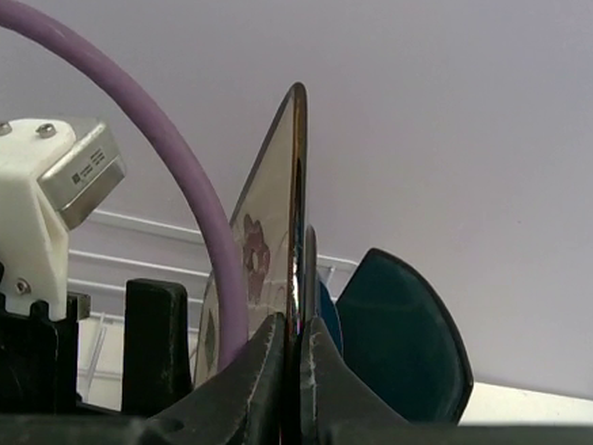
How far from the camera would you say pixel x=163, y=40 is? 34.4 centimeters
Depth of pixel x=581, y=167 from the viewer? 41.9 centimeters
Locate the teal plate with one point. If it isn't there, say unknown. x=405, y=331
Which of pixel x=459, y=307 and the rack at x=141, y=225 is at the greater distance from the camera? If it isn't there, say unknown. Pixel x=459, y=307
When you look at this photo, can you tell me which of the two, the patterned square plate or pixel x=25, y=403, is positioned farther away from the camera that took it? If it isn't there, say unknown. Pixel x=25, y=403
